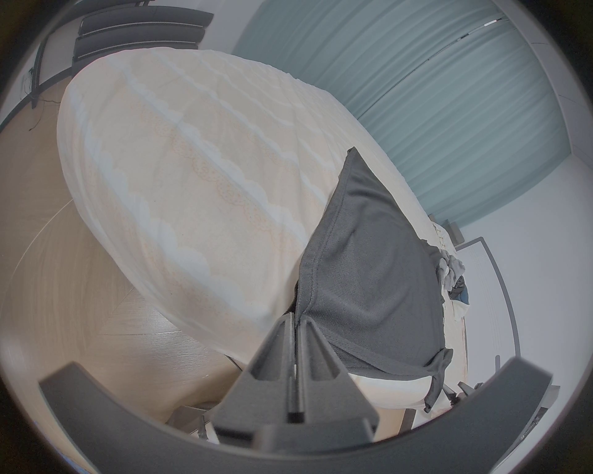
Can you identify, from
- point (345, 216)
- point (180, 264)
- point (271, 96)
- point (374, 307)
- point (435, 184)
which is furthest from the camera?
point (435, 184)

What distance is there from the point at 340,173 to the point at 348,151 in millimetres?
142

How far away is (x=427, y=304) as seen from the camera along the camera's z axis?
0.280 m

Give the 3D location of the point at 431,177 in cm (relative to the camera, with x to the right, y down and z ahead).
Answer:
(135.5, -60.3, 124.7)

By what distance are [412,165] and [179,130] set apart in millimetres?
1798

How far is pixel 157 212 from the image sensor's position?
0.087m

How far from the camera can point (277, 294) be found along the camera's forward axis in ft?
0.377

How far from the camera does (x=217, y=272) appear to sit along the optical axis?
3.92 inches

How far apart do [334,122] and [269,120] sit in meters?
0.365

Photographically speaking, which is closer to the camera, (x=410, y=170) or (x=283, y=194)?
(x=283, y=194)

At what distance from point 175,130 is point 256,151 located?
0.272 feet

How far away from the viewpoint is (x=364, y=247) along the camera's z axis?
20.4 centimetres

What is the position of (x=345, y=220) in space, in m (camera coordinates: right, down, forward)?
(0.061, -0.021, 0.193)

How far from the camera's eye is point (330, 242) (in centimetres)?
15.7

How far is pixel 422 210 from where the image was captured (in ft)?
3.199

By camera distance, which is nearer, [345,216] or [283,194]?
[283,194]

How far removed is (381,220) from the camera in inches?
10.89

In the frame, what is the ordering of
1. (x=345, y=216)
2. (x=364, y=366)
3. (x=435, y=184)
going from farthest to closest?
1. (x=435, y=184)
2. (x=345, y=216)
3. (x=364, y=366)

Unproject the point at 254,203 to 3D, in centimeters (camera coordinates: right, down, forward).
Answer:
(-3.5, -2.8, 13.0)

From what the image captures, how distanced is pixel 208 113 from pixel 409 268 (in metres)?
0.405

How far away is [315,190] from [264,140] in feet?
0.286

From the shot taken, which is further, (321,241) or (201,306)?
(321,241)

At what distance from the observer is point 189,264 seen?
93 millimetres
